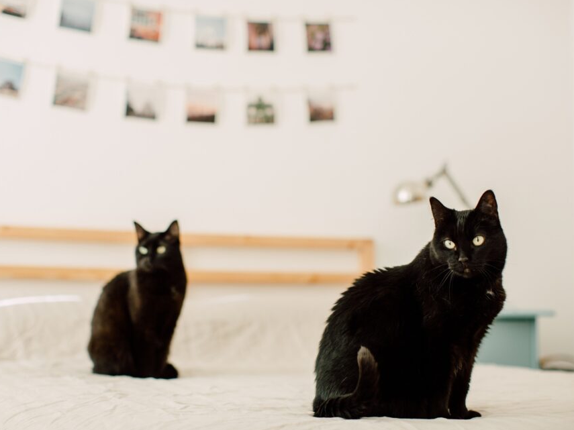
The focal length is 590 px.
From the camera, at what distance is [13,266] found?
2593 millimetres

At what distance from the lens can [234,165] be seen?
2986mm

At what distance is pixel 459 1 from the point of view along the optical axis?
3.22 meters

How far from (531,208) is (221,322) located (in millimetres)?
1733

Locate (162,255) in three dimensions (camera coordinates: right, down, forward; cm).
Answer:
(-41, 13, 192)

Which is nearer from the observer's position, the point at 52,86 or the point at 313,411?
the point at 313,411

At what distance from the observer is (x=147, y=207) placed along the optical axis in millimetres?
2853

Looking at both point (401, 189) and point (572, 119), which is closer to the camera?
point (401, 189)

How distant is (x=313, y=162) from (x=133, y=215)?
0.94 m

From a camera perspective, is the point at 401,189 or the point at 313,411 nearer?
the point at 313,411

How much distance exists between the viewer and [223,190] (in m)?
2.96

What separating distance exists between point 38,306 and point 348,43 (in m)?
1.99

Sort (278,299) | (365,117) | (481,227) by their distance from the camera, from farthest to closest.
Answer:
(365,117)
(278,299)
(481,227)

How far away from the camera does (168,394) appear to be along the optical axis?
1431mm

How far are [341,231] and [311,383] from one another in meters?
1.35

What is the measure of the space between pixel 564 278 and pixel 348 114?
140cm

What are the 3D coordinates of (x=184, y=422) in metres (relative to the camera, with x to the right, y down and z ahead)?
(-0.17, 0.35, 1.01)

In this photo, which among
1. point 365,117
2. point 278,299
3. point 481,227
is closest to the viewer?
point 481,227

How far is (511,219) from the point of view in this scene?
3.08 m

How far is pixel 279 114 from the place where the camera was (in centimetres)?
306

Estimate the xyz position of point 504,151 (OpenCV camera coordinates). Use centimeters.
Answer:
(115, -34, 314)

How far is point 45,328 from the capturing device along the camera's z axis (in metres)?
2.27

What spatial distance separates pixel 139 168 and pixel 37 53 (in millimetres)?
719
